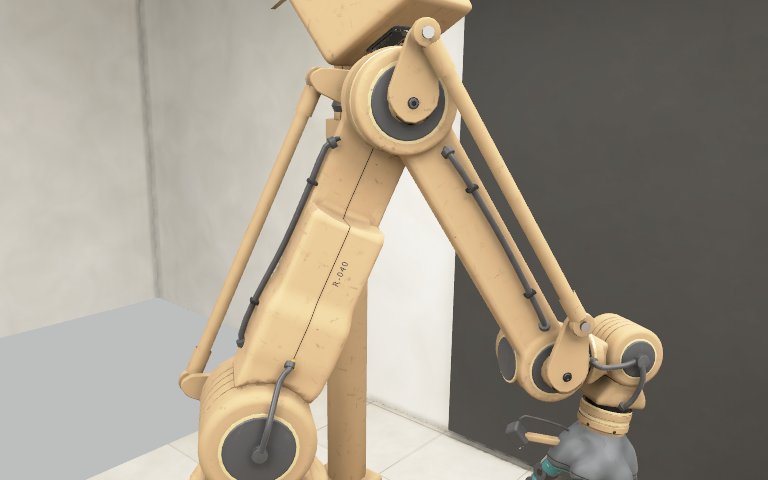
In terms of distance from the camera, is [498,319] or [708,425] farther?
[708,425]

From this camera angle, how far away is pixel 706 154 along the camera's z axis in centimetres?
218.7

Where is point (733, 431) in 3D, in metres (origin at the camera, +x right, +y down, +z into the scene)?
(1.162, 0.637, 2.276)

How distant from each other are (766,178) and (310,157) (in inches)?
89.10

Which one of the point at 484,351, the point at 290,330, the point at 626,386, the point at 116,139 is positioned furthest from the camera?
the point at 116,139

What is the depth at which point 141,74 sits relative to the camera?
4629mm

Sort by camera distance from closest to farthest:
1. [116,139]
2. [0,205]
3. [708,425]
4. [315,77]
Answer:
[315,77] < [708,425] < [0,205] < [116,139]

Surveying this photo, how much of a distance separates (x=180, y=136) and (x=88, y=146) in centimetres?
58.8

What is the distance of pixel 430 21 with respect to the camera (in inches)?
23.47

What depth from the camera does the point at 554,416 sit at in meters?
2.72

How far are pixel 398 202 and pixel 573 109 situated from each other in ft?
3.19

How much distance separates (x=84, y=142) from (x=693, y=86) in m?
3.67

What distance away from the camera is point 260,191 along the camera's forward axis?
4032mm

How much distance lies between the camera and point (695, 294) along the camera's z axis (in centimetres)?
228.3

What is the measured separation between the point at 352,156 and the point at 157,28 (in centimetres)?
422.3

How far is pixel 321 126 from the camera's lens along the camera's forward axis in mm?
3607

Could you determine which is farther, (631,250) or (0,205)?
(0,205)

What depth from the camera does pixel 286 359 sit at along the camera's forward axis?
2.212 feet

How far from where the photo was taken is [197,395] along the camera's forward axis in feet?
2.50

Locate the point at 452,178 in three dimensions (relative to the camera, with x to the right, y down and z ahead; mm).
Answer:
(67, -61, 674)

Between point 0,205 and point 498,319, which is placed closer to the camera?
point 498,319

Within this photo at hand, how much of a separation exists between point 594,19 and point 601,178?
54.7 centimetres

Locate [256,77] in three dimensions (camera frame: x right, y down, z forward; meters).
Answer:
(-0.723, -0.922, 3.884)
